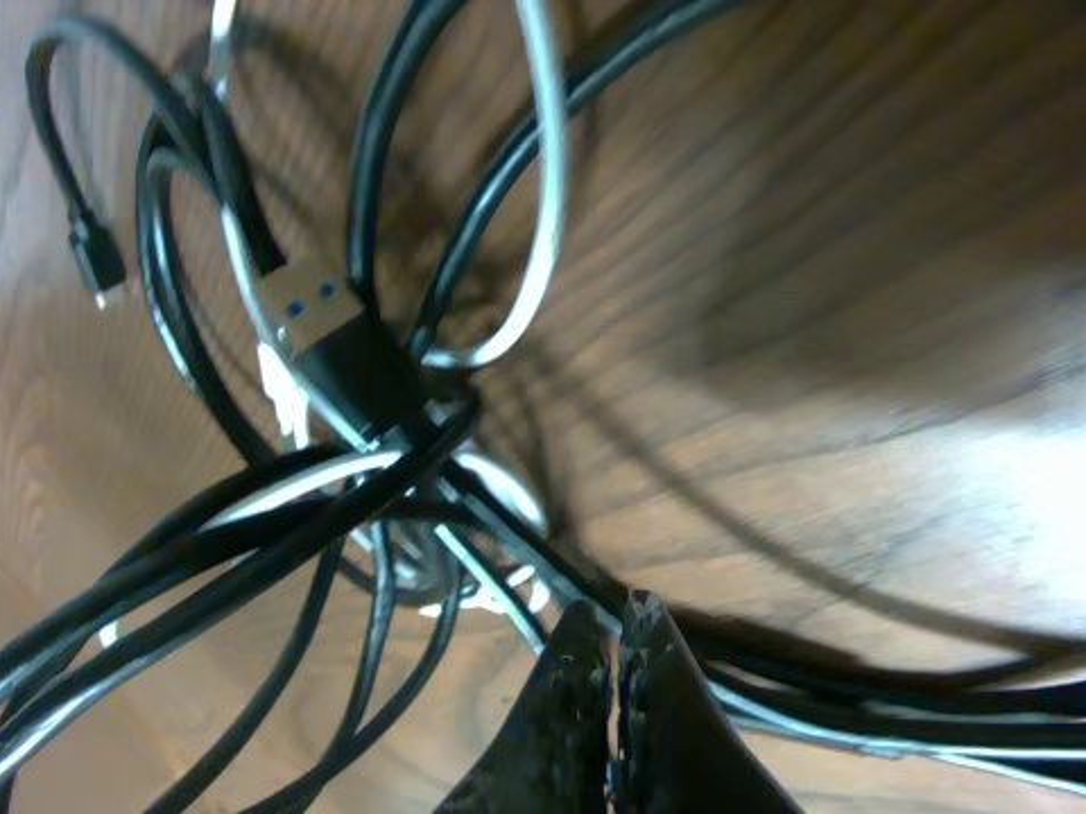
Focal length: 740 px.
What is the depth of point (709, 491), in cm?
12.3
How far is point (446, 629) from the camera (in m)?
0.186
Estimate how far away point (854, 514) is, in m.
0.108
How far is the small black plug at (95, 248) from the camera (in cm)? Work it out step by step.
Actual size ~ 2.1 cm
Edges: (83, 215), (110, 290)
Size in pixels = sqrt((110 - 83)**2 + (290 - 215)**2) = 80 px
Distance = focal length * actual size / size in pixels = 740 * 2.1 / 80 = 19.4 cm
